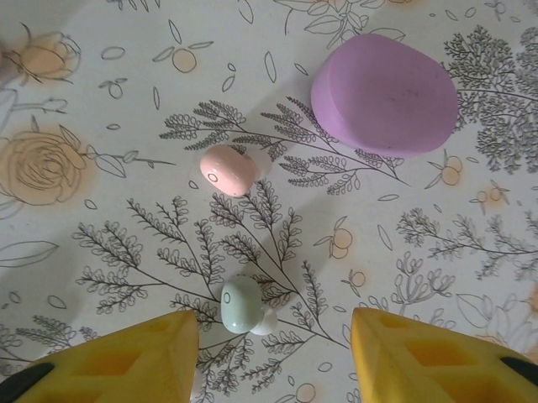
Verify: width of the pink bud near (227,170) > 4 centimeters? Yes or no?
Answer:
No.
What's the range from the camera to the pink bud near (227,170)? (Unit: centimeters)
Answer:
Around 11.9 centimeters.
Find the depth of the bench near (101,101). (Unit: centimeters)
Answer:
Around 12.0 centimeters.
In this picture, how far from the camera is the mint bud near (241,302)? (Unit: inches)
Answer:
Around 4.9 inches.
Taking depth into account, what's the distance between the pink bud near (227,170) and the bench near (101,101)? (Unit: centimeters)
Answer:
Around 5.4 centimeters.
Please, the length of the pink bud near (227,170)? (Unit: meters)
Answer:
Around 0.023 meters.
